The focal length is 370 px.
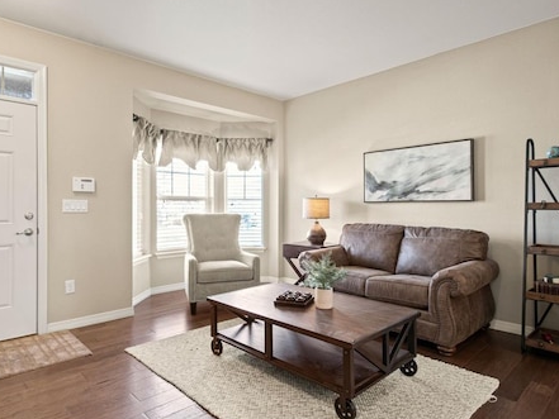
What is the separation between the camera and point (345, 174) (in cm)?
475

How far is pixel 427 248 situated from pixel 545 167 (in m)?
1.16

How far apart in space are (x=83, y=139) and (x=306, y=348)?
2786 mm

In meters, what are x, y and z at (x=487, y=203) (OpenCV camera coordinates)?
(1.96, -0.07, 3.59)

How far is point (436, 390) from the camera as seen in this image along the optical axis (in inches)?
93.4

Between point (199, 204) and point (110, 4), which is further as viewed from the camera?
point (199, 204)

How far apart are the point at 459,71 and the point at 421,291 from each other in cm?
225

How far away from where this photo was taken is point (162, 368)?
8.68 feet

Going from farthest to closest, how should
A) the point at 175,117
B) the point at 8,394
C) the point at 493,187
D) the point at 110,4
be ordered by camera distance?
the point at 175,117
the point at 493,187
the point at 110,4
the point at 8,394

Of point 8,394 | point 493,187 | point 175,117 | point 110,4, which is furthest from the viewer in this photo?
point 175,117

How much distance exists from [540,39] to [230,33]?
2706mm

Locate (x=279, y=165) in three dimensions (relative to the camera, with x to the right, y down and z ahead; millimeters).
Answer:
(-7, -659, 5445)

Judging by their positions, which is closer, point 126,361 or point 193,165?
point 126,361

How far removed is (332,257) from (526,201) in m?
1.80

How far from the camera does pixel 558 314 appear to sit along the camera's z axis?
3.20 metres

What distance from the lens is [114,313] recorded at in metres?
3.75

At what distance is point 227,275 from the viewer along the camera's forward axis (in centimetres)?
411

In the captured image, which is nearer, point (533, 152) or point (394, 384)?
point (394, 384)

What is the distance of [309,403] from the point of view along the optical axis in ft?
7.23

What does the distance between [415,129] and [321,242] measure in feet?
5.51

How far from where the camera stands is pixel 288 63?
4072 millimetres

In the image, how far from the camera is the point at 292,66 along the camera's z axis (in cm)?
415

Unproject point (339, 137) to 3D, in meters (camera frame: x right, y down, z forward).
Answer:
(0.76, -0.94, 4.80)
